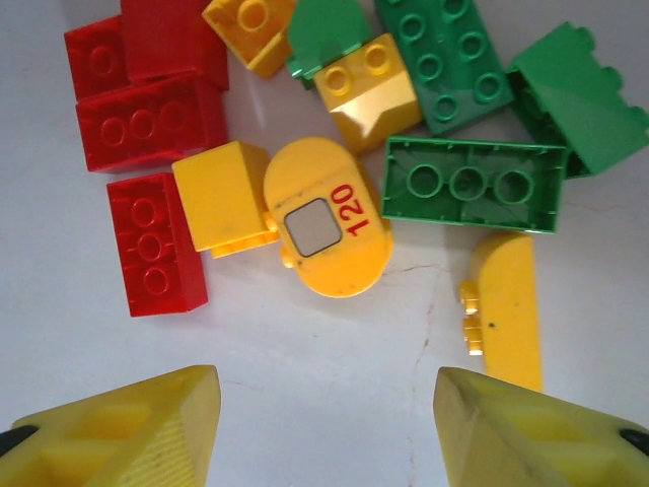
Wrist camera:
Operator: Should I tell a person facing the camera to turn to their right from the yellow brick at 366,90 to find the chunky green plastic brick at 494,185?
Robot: no
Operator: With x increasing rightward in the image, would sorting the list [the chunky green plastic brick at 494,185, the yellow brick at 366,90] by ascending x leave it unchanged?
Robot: no
